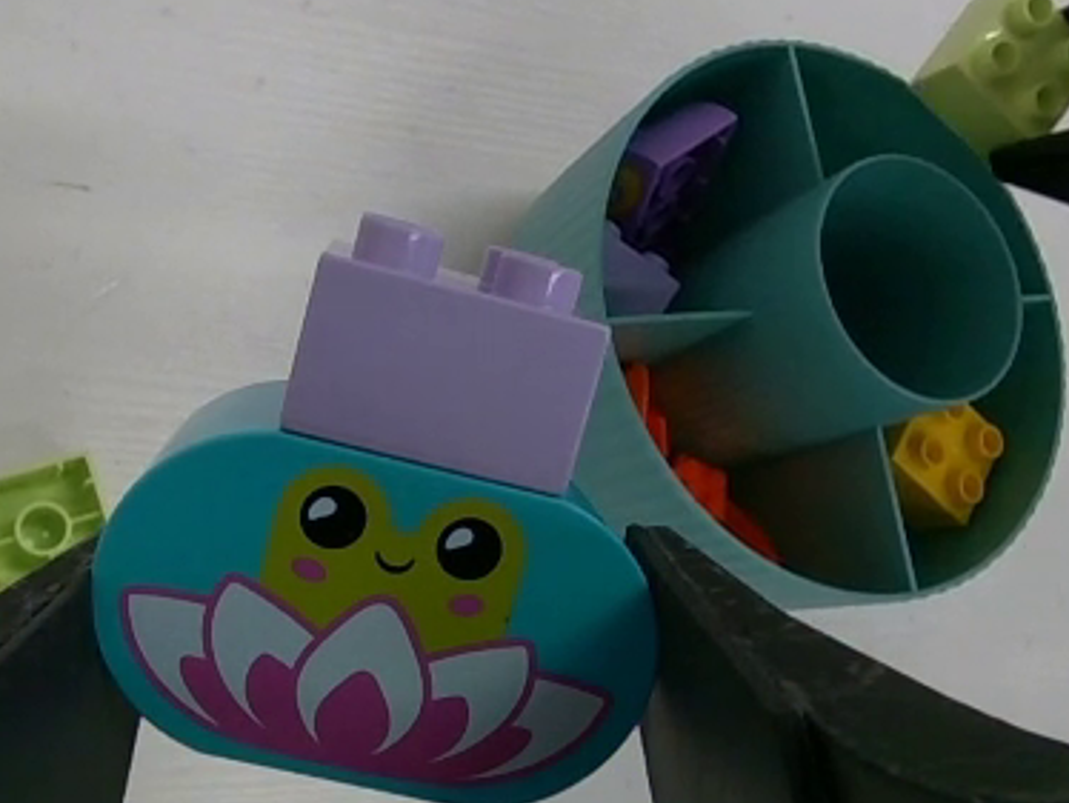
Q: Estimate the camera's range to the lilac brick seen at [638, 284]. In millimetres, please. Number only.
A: 290
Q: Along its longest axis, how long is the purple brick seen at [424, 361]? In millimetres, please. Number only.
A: 30
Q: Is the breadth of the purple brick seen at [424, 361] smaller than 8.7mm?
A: no
